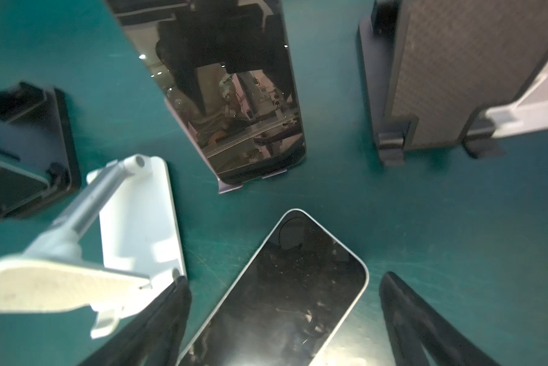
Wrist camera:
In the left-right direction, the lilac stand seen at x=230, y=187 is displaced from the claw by four centimetres to the left.
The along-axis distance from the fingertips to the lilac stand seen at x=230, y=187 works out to eight centimetres.
